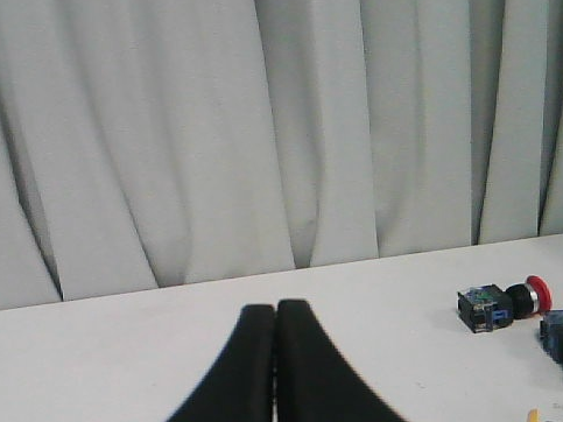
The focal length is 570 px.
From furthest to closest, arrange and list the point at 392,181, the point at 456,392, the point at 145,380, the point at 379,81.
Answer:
the point at 392,181
the point at 379,81
the point at 145,380
the point at 456,392

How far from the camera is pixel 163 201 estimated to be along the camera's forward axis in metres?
0.628

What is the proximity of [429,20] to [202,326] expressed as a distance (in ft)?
1.277

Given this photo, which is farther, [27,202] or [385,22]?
[27,202]

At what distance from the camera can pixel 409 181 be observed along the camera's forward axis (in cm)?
65.5

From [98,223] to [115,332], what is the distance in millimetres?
119

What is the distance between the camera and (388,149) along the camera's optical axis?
25.15 inches

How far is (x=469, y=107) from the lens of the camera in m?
0.626

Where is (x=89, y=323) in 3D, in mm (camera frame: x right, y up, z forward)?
(-207, -121, 620)

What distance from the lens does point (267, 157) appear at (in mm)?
614

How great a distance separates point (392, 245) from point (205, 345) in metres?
0.263

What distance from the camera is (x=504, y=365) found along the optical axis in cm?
47.3

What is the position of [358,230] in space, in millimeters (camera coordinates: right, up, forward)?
(89, -22, 662)

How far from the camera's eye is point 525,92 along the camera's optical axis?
2.061 feet

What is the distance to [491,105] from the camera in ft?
2.102

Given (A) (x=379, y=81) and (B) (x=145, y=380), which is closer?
(B) (x=145, y=380)

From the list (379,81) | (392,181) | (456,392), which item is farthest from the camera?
(392,181)

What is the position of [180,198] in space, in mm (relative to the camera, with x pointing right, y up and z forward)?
(-111, 13, 628)

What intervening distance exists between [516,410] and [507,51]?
1.228ft

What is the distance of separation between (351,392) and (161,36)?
533 millimetres

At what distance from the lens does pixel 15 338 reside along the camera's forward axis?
0.611 metres

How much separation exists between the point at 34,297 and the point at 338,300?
13.56 inches

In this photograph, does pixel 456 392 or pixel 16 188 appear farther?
pixel 16 188
